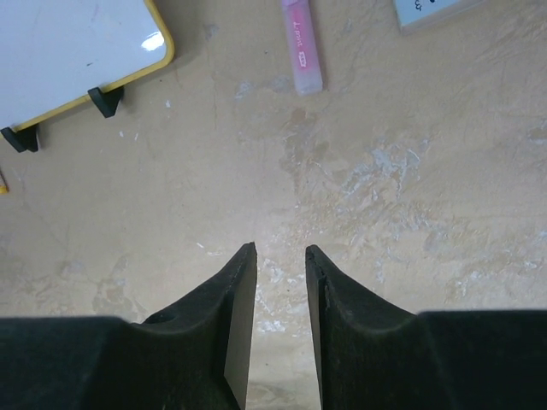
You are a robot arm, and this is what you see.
Input: Suppose two grippers wait at opposite side edges of the image. Which one, left or right, has the shorter reach to the white eraser?
Output: Right
Input: Are both of these false from the camera's view: 'the white eraser is left of the gripper' and 'the gripper is right of the white eraser'?
Output: Yes
